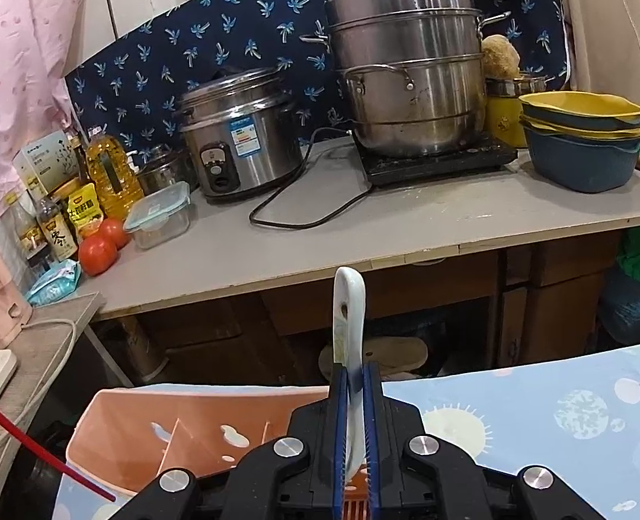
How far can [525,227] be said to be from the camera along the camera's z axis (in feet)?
1.472

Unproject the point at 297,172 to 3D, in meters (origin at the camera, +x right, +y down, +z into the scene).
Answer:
(-0.052, -0.198, 0.818)

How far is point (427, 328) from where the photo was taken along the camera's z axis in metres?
0.952

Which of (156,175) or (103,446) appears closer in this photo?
(103,446)

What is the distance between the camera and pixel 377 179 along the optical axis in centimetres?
63.8

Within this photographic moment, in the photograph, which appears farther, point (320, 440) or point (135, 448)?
point (135, 448)

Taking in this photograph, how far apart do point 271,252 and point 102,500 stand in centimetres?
41.3

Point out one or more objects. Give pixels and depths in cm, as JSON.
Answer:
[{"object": "white ceramic spoon", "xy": [348, 307], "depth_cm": 10.8}, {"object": "blue sun-print tablecloth", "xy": [619, 419], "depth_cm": 21.2}, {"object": "counter", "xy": [412, 236], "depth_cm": 49.4}, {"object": "pink basket", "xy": [188, 430], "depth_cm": 20.7}, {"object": "rice cooker", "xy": [240, 135], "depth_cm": 69.9}]

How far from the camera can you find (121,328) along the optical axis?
2.237 ft

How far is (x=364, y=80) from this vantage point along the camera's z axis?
57.3cm

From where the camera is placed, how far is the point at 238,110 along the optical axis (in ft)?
2.252

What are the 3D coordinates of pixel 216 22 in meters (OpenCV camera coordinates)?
(-0.290, -0.636, 0.809)

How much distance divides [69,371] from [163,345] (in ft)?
0.790

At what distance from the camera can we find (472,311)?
0.831 meters

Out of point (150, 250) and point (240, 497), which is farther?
point (150, 250)

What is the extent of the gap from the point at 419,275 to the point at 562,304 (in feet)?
1.167

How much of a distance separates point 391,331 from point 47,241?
961 millimetres

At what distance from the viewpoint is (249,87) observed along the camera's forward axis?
0.685 meters
